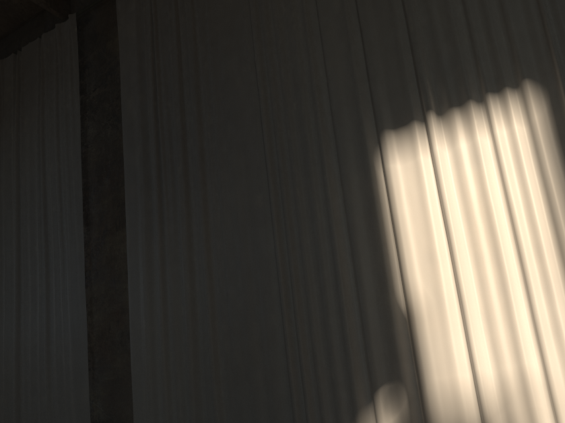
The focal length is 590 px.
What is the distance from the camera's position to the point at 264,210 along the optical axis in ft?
25.1

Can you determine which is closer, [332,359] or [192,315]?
[332,359]

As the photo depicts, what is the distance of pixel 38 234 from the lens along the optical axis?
32.8 ft

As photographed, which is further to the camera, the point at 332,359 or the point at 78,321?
the point at 78,321

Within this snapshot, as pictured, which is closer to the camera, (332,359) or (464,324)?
(464,324)

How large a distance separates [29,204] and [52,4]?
3.54m

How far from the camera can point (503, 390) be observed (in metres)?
5.56

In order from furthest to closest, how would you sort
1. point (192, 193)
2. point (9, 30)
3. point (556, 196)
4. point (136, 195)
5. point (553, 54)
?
1. point (9, 30)
2. point (136, 195)
3. point (192, 193)
4. point (553, 54)
5. point (556, 196)

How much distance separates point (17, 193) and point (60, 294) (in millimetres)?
2274

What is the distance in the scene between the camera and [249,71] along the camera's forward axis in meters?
8.36

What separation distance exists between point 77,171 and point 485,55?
655 centimetres

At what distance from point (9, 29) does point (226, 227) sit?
7232 mm

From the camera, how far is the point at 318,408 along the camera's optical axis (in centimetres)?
657

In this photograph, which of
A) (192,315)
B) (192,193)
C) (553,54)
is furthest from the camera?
(192,193)

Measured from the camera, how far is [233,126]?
8269mm

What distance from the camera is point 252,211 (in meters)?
7.75

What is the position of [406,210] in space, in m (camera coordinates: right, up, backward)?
(1.38, 0.01, -6.61)

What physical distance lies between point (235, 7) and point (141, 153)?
2.51 meters

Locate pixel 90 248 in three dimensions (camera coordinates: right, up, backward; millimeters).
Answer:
(-3052, -599, -9513)

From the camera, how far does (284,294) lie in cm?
712

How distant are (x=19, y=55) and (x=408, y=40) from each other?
7.81 meters

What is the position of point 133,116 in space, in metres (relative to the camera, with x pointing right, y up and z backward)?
(-2.29, 1.46, -9.46)

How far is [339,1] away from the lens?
786 centimetres
